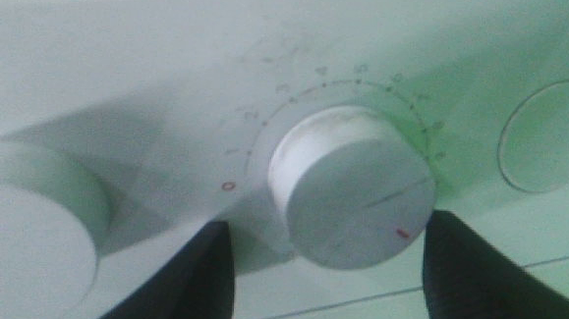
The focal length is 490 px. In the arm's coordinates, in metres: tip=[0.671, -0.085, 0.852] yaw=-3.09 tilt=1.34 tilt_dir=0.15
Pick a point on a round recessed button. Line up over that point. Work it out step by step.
Round recessed button: pixel (555, 136)
Where the gripper would land: (316, 253)
Offset right in the picture ≈ -0.009 m (measured parallel to the ground, though from here the point appears right of the landing spot)
Offset up in the picture ≈ 0.019 m
Picture right, in the arm's axes = (cos(yaw), sin(yaw)) = (cos(-3.09), sin(-3.09)) = (-0.999, -0.052)
Picture up, in the arm's axes = (-sin(yaw), cos(yaw)) = (0.052, -0.999)
Move = offset right × picture right + offset up × picture up = -0.009 × (-0.999, -0.052) + 0.019 × (0.052, -0.999) = (0.010, -0.019) m
Target = tip + move = (0.671, -0.085) + (0.010, -0.019) = (0.681, -0.104) m
Distance to move = √(0.010² + (-0.019)²) = 0.021 m
Lined up before moving (within 0.02 m)? 0.021 ≥ 0.02, so no
